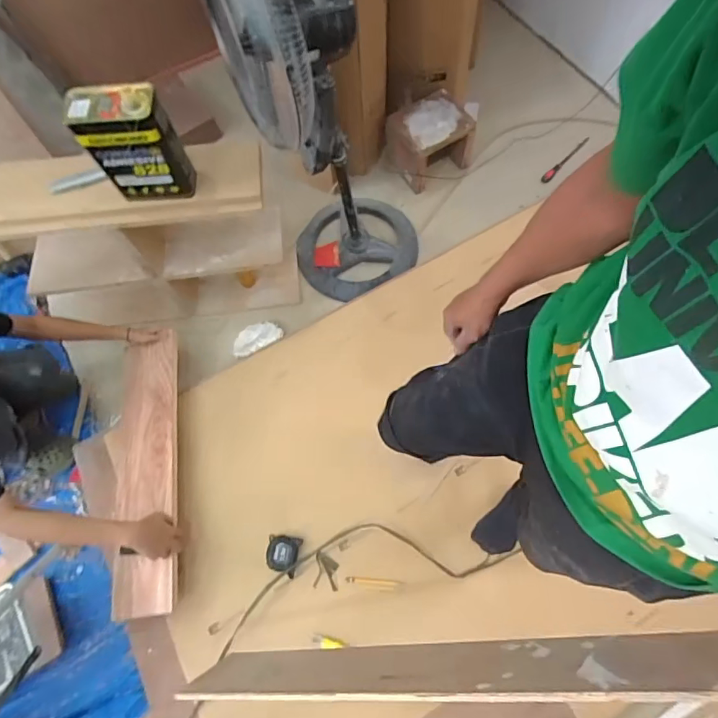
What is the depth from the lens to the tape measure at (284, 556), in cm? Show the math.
Opposite edges: (288, 534), (278, 574)
Real size parallel to the image plane ≈ 10.6 cm
Size in pixels = √((288 - 278)² + (574 - 534)²) = 41 px
Focal length ≈ 470 px
Distance = focal length × real size / size in pixels = 470 × 10.6 / 41 = 121.5 cm
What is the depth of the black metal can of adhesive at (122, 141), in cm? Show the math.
Opposite edges: (68, 93), (194, 194)
Real size parallel to the image plane ≈ 34.9 cm
Size in pixels = √((194 - 68)² + (194 - 93)²) = 161 px
Distance = focal length × real size / size in pixels = 470 × 34.9 / 161 = 101.9 cm
